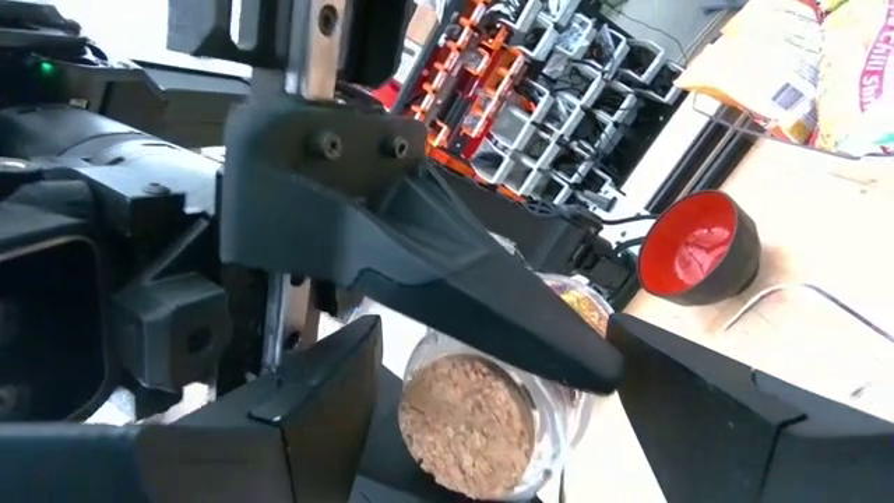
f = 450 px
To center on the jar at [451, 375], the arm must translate left.
